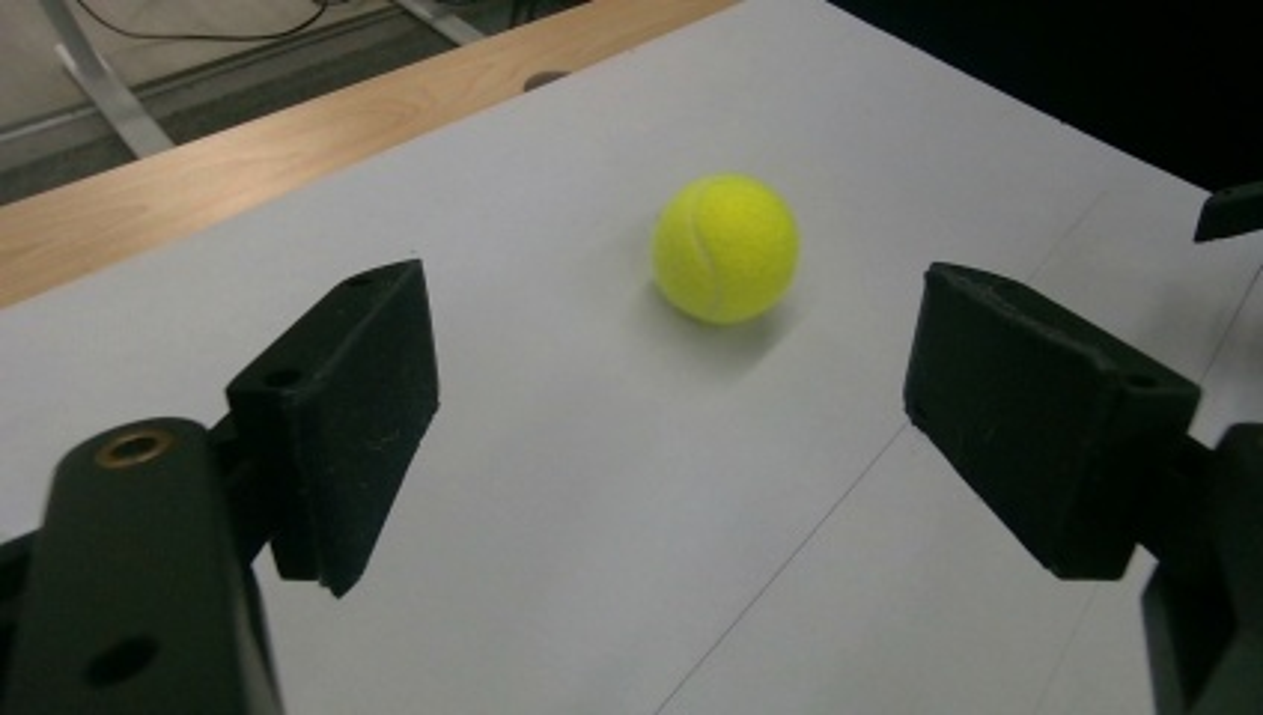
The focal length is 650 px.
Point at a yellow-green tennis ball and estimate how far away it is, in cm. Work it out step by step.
Pixel: (725, 236)
Endpoints: (725, 177), (725, 323)
Span in the image = 323 - 177 = 146 px
Physical span: about 6.2 cm
Distance from the camera = focal length * physical span / span in the image = 650 * 6.2 / 146 = 27.6 cm
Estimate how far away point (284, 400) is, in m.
0.069
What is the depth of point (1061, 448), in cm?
7.7
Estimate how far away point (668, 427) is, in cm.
27.3
